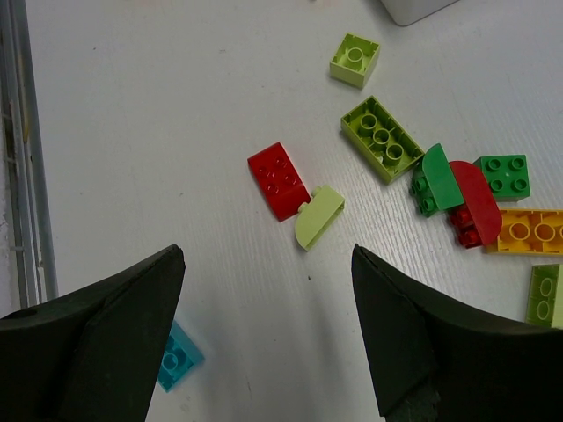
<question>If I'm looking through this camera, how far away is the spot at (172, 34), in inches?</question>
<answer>Roughly 13.5 inches from the viewpoint.</answer>
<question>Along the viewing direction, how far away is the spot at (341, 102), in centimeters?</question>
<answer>The spot at (341, 102) sits about 30.2 centimeters away.</answer>
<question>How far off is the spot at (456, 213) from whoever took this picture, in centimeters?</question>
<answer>Maybe 25.6 centimeters.</answer>
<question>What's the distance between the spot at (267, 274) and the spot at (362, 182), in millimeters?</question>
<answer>110 millimeters</answer>
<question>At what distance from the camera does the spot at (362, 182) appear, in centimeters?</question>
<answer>The spot at (362, 182) sits about 28.6 centimeters away.</answer>
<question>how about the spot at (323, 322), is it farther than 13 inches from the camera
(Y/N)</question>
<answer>N</answer>
